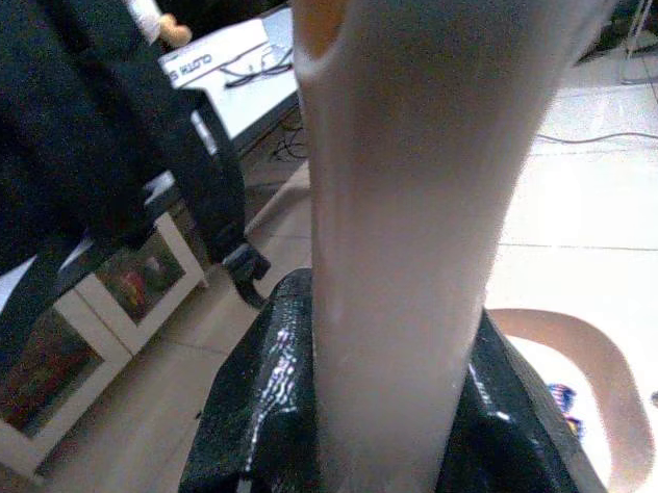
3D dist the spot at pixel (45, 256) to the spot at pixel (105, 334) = 31.5 inches
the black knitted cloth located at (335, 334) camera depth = No black knitted cloth visible
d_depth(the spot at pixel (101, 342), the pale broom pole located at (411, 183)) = 40.2 inches
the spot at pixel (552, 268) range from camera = 41.6 inches
